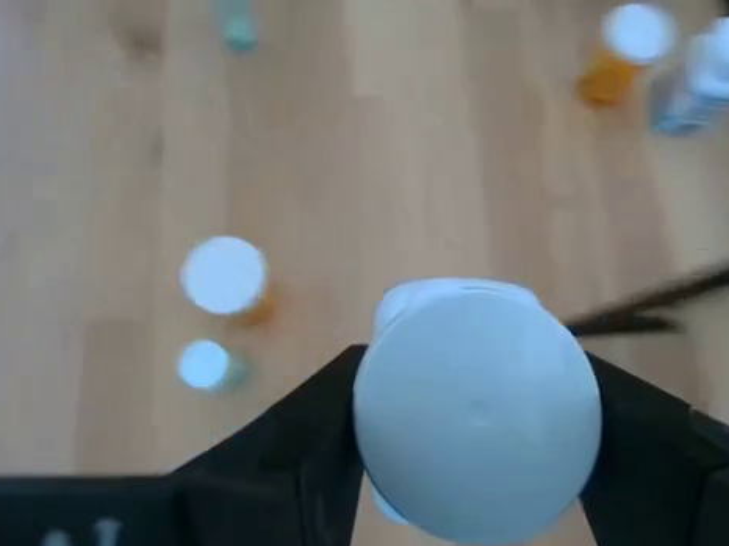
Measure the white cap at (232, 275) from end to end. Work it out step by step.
True size ≈ 4.8 cm
Edge pixels: (180, 275), (266, 275)
Apparent size = 266 - 180 = 86 px
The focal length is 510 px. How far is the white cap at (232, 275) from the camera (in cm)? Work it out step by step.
Distance = focal length * true size / apparent size = 510 * 4.8 / 86 = 28.5 cm
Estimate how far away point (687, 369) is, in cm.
36.5
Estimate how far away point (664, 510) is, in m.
0.06
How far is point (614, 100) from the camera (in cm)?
40.9
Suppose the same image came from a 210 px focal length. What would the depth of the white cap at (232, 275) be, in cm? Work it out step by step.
Distance = focal length * true size / apparent size = 210 * 4.8 / 86 = 11.7 cm
